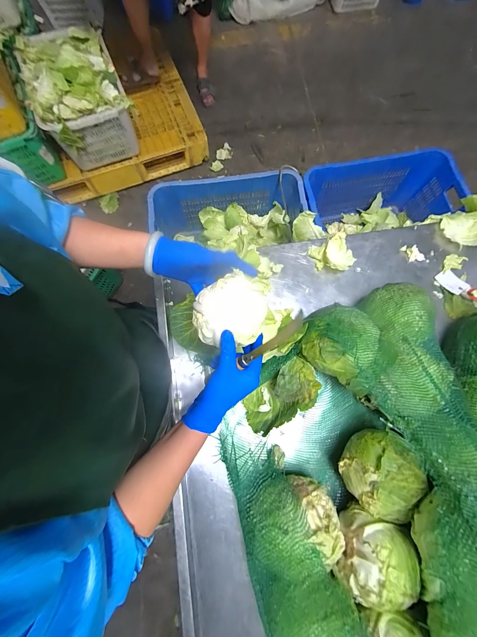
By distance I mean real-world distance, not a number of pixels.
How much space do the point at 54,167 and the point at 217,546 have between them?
5.847ft

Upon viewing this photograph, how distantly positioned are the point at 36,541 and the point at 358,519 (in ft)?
1.702

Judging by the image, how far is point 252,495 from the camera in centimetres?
43.7

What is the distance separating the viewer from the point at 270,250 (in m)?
0.679

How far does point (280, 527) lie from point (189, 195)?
42.19 inches

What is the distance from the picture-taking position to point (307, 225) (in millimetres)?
867

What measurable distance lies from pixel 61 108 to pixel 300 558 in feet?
5.980

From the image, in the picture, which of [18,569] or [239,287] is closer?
[18,569]

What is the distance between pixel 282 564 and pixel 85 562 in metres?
0.310

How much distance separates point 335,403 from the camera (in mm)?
584

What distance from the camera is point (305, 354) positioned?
1.766 feet

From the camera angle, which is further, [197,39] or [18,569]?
[197,39]

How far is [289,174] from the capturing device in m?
0.965

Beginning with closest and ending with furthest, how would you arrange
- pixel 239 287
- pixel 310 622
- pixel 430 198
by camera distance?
1. pixel 239 287
2. pixel 310 622
3. pixel 430 198

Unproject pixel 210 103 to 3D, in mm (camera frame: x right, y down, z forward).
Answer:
(-195, -1509, 1753)

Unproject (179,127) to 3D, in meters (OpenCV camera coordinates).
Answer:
(-0.362, -1.179, 1.540)

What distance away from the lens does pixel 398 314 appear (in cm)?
51.2

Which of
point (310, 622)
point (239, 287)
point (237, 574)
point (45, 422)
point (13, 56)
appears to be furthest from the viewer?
point (13, 56)

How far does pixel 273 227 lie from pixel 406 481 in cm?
99.1

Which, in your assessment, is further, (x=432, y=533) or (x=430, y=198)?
(x=430, y=198)

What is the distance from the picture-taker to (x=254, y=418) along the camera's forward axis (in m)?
0.561

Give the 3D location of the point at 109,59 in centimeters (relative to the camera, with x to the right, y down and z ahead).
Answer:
(-65.4, -130.6, 126.0)

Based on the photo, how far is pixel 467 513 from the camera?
345 mm
